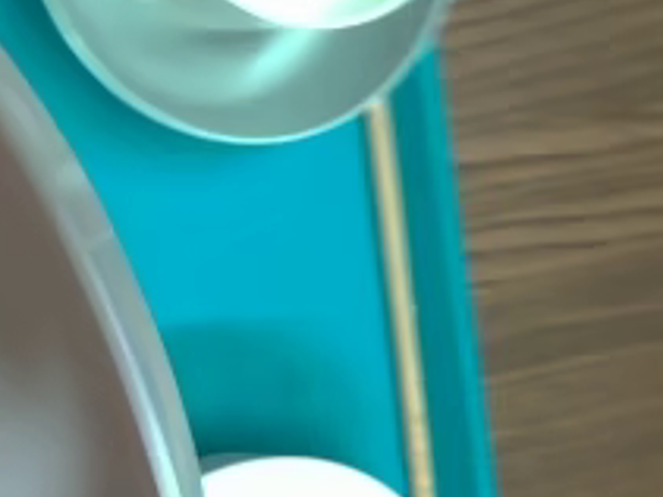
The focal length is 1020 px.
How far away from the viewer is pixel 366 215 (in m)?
0.345

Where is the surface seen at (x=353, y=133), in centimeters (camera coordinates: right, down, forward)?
(0.6, -3.7, 34.0)

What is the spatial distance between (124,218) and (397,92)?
97 mm

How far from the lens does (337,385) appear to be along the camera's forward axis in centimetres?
34.6

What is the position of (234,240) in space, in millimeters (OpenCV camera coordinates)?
(-32, -2, 329)

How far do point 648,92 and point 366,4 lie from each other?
0.582 ft

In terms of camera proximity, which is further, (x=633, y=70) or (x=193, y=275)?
(x=633, y=70)

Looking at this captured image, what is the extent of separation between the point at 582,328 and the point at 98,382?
30.8 centimetres

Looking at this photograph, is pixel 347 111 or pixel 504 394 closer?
pixel 347 111

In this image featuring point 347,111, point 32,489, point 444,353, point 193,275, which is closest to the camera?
point 32,489

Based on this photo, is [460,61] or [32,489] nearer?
[32,489]

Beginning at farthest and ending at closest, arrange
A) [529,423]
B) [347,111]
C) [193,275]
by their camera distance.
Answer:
1. [529,423]
2. [193,275]
3. [347,111]

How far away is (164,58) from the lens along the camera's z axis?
0.913 ft

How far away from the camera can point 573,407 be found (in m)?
0.388

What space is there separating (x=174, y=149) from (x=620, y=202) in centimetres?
16.8

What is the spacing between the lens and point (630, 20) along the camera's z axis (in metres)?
0.381

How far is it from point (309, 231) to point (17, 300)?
238mm

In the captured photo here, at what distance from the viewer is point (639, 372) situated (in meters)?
0.397

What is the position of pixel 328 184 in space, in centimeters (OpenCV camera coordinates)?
(-0.2, -2.1, 33.9)

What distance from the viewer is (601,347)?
39.0 cm

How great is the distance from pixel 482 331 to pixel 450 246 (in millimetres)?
42

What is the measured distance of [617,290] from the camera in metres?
0.390

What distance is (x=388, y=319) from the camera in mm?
351
